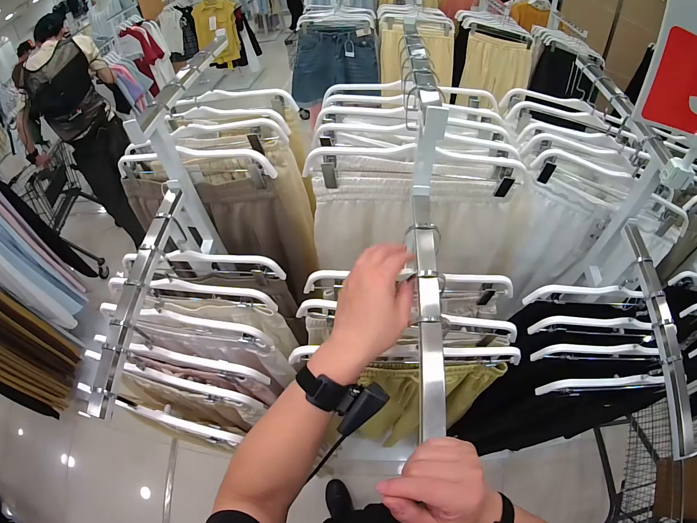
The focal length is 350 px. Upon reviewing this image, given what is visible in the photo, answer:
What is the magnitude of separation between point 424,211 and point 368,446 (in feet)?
4.08

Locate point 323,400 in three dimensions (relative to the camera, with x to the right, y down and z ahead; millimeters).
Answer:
(-27, 151, 359)

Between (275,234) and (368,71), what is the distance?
1.26 metres

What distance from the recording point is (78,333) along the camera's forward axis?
1467 millimetres

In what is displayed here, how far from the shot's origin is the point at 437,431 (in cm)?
31.1

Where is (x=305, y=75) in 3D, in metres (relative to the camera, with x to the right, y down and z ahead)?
(-0.219, -0.953, 1.588)

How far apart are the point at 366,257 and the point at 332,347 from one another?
0.390 ft

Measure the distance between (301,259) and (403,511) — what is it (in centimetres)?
58.5

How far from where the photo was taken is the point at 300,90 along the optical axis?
5.340ft

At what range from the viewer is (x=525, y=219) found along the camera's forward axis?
0.63 meters

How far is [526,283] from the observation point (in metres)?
0.76

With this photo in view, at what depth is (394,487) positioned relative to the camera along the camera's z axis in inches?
9.48

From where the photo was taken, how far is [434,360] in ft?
1.16

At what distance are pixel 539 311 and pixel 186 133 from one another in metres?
0.70

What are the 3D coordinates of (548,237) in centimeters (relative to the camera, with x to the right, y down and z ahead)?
(41.2, -5.4, 63.3)

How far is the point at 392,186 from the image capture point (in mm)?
548

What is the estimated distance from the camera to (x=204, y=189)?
24.14 inches

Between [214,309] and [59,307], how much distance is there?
150.2 centimetres
